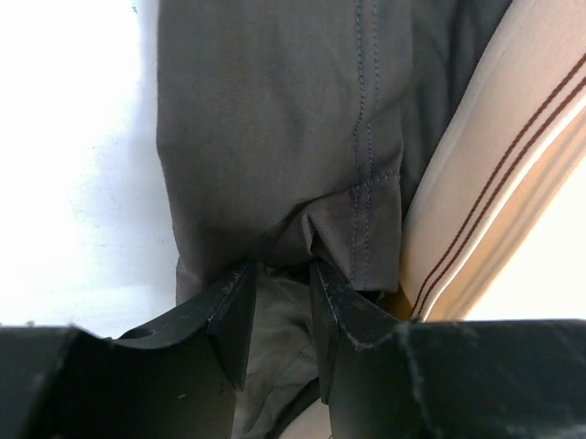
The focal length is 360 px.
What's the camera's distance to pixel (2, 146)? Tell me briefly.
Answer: 98 mm, roughly.
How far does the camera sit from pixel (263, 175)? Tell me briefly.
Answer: 122 mm or so.
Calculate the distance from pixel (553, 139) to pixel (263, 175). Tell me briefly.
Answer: Approximately 85 mm.
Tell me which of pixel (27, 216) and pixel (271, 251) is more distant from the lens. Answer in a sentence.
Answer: Pixel (271, 251), it's more distant.
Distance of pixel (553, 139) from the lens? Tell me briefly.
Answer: Around 96 mm.
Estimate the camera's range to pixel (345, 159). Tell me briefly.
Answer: Somewhere near 128 mm.
